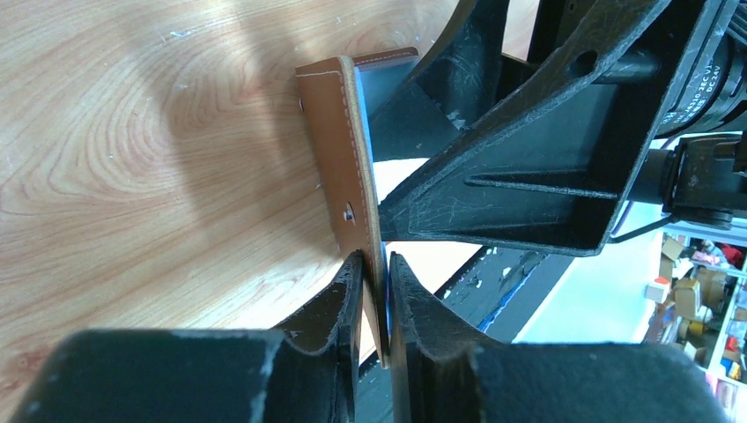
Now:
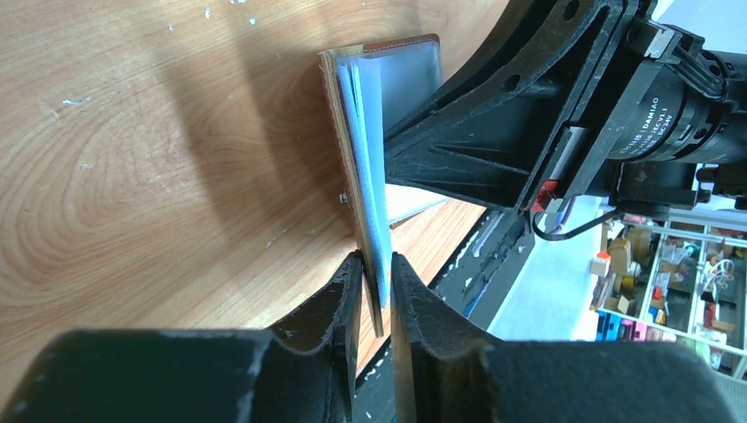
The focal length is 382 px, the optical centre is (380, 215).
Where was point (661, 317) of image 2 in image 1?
[735, 371]
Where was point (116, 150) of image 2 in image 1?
[203, 81]
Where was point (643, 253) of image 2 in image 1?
[715, 297]
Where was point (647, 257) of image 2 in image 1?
[720, 302]
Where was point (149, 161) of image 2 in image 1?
[227, 95]
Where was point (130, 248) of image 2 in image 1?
[205, 165]
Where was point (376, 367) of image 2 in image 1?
hidden
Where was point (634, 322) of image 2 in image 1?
[702, 372]
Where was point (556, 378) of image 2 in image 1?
on the gripper
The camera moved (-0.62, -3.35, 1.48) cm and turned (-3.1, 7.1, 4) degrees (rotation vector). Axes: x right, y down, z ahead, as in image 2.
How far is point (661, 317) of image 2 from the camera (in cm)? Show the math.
In image 1: (735, 371)
Lens distortion: small
With the camera's turn undone = (735, 371) rotated by (3.1, -7.1, -4) degrees = (658, 313)
Shift in y = 313 - 317 = -4 px, too small to triangulate
Depth by eye ≈ 380.5 cm
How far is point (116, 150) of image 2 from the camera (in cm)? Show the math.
In image 1: (203, 81)
Lens distortion: small
With the camera's turn undone = (203, 81) rotated by (3.1, -7.1, -4) degrees = (126, 62)
Shift in y = 62 - 150 = -88 px
Pixels from centre = 62 - 215 = -153 px
Depth = (focal length · move down - pixels from centre · move ahead) / shift = (382 · (-3.35) - (-153) · 1.48) / (-88) = (-1279.7 - (-226.44)) / (-88) = -1053.26 / (-88) = 12.0 cm
